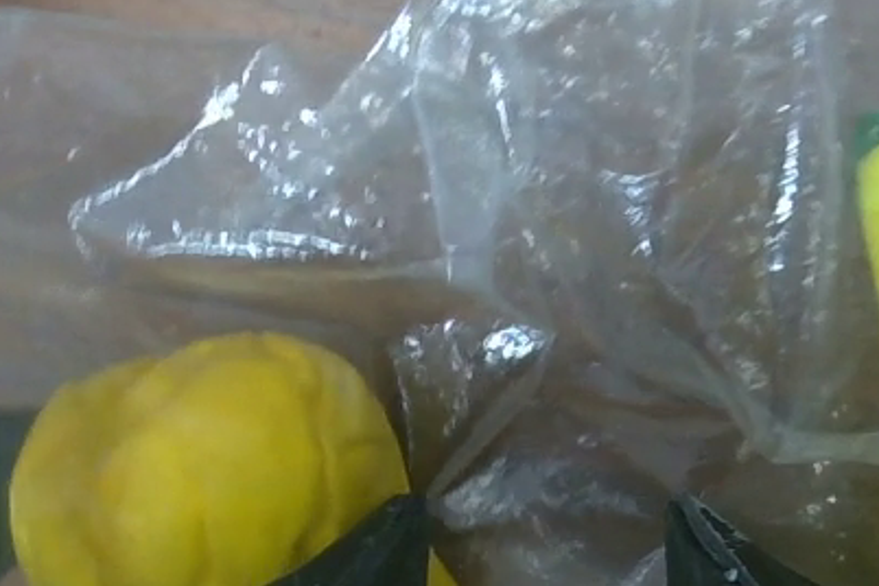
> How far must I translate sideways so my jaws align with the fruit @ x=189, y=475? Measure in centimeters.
left: 5.4 centimeters
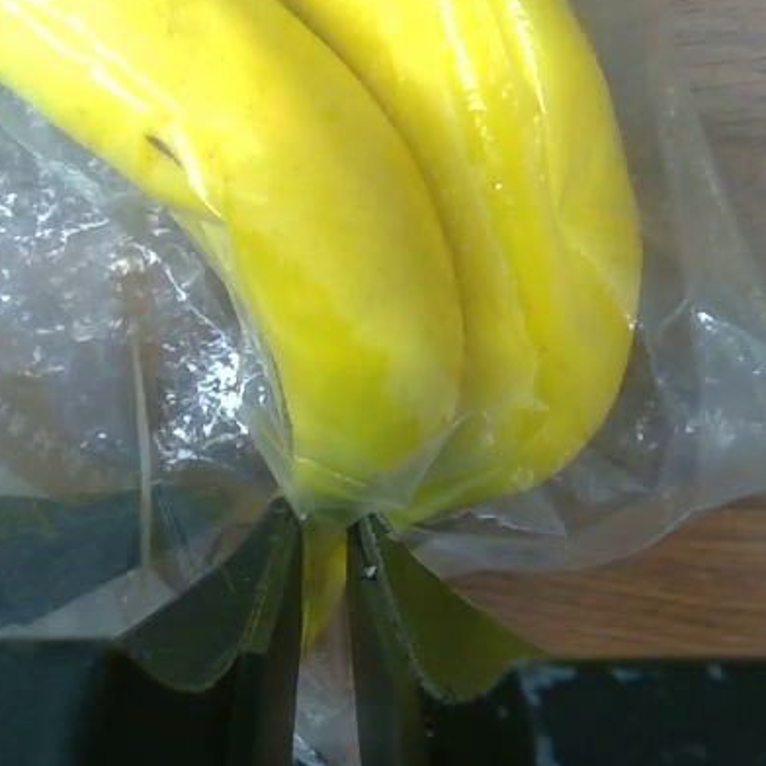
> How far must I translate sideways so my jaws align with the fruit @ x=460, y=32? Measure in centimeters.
right: 2.2 centimeters
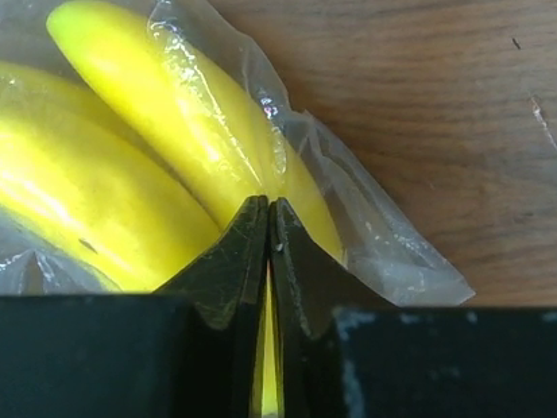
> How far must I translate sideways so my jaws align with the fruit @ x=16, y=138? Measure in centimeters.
left: 6.4 centimeters
